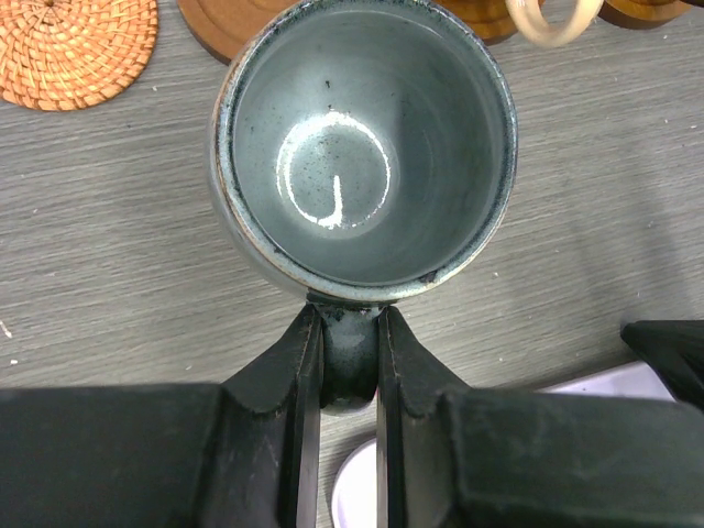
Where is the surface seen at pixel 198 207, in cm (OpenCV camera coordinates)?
(-8.5, -3.3, 23.9)

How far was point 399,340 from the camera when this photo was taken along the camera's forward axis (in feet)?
0.357

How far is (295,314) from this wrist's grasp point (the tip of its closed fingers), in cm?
10.1

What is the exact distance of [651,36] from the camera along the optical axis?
0.290 meters

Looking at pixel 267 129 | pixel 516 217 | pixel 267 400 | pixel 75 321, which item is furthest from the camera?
pixel 516 217

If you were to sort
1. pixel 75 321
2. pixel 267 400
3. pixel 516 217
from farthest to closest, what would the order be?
1. pixel 516 217
2. pixel 75 321
3. pixel 267 400

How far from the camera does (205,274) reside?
9.38 inches

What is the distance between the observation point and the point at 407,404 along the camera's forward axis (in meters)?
0.066

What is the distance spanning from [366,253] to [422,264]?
0.022 meters

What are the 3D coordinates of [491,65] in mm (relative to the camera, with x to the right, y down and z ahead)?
(36, -52, 111)

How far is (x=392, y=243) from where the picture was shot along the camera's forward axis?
13.6cm

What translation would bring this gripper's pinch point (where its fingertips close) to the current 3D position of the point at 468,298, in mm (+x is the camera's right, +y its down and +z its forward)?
(73, 3, 114)

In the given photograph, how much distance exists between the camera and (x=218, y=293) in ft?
0.784

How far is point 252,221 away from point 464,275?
189 millimetres

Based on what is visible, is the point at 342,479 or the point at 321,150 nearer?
the point at 321,150

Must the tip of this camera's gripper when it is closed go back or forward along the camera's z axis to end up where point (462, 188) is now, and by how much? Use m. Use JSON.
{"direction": "back", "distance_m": 0.022}

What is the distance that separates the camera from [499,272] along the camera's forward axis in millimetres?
267

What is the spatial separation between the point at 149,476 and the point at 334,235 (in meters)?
0.111

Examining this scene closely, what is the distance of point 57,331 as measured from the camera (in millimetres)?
225

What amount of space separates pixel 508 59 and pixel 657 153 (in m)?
0.121

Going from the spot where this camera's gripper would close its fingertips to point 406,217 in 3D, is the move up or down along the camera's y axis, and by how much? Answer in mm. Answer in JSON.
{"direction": "up", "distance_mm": 33}

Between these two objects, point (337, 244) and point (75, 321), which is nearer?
point (337, 244)

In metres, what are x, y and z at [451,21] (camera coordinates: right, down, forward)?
(0.025, -0.061, 0.107)

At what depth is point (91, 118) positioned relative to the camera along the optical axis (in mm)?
231

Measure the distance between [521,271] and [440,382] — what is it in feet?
0.682

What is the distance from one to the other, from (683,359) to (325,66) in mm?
248
